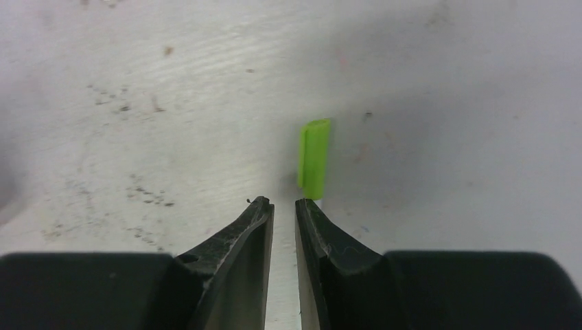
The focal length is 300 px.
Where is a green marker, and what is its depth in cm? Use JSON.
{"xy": [316, 130], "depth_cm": 15.2}
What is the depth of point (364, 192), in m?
0.166
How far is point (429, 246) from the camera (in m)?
0.174
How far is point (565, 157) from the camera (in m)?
0.151
